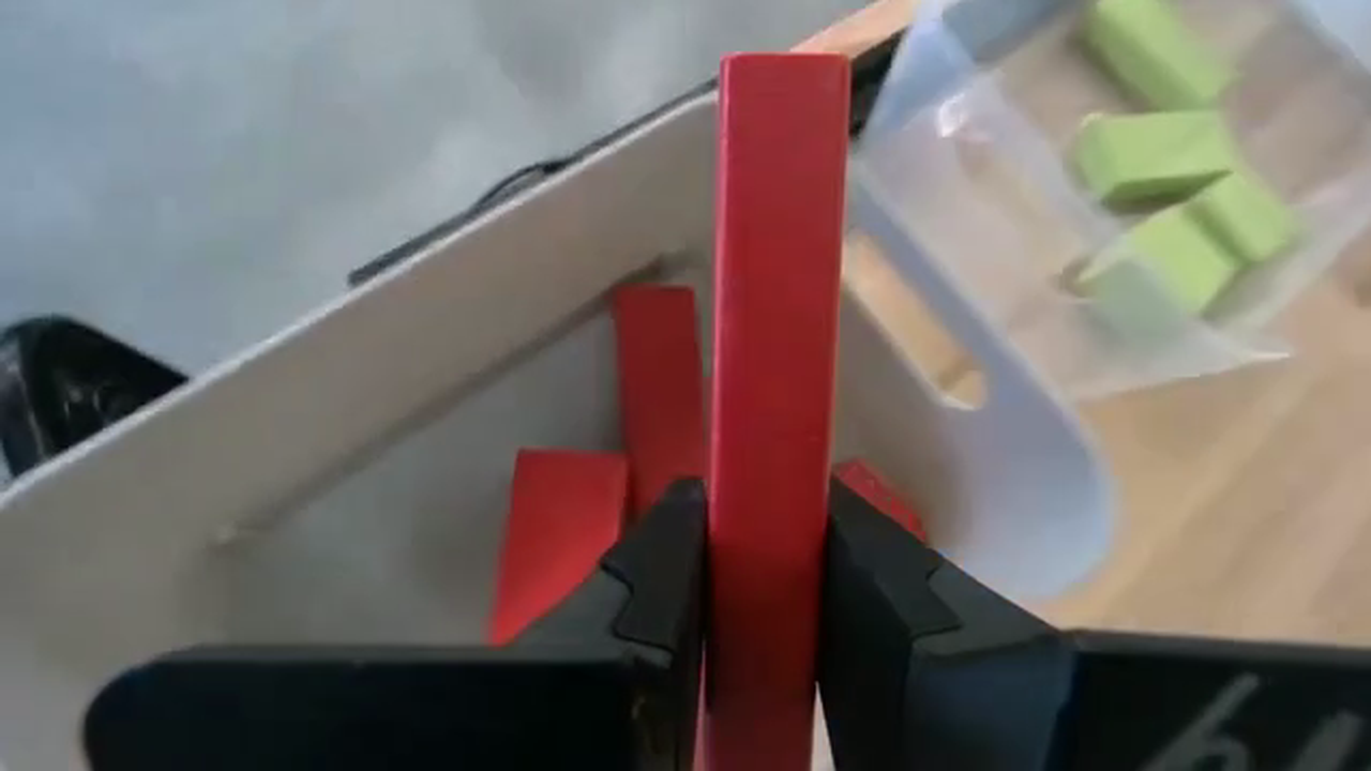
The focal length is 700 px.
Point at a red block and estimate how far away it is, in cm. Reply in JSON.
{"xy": [774, 322], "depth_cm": 8.2}
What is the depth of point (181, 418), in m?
0.128
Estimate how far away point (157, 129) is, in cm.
111.2
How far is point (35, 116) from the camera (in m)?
1.090
